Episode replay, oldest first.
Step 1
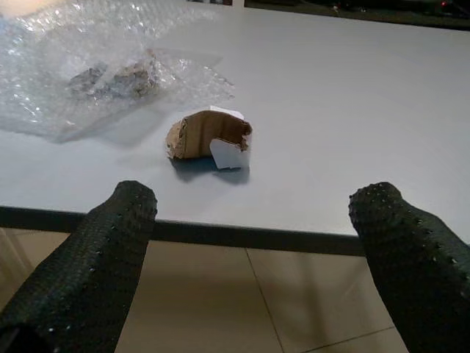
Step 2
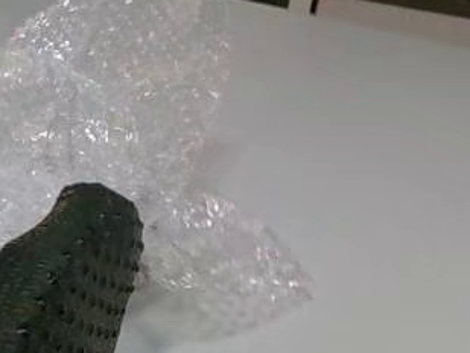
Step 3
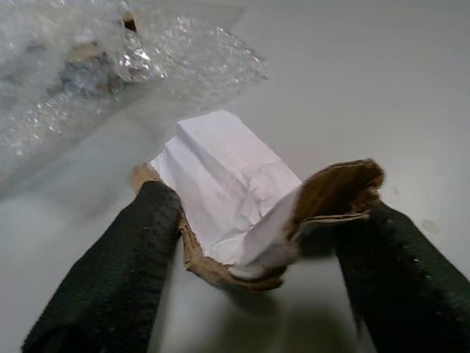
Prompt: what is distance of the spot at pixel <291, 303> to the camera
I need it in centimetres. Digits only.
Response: 8.6

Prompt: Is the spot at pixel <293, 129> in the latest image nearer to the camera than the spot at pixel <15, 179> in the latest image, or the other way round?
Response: spot at pixel <15, 179> in the latest image

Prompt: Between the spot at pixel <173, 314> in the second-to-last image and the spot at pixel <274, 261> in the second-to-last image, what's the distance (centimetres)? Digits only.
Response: 5.4

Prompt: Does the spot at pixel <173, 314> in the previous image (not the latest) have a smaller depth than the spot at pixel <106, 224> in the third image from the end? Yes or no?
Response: No.

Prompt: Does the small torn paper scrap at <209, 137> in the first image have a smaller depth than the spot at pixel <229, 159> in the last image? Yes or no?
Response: No.

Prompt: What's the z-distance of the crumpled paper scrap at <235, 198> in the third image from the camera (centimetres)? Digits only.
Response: 9.8

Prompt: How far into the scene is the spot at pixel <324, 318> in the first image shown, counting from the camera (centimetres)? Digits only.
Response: 83.1

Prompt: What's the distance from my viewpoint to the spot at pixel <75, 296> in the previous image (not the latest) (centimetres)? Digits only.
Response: 7.7

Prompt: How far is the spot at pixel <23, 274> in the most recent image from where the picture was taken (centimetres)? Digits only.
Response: 9.1

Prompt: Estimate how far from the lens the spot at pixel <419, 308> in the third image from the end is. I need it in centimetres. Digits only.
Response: 6.8

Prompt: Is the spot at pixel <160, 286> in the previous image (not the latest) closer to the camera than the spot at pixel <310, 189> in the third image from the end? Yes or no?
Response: No.

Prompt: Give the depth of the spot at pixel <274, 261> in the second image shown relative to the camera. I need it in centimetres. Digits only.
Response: 27.0

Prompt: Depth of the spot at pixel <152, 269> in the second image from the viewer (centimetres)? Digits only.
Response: 23.9

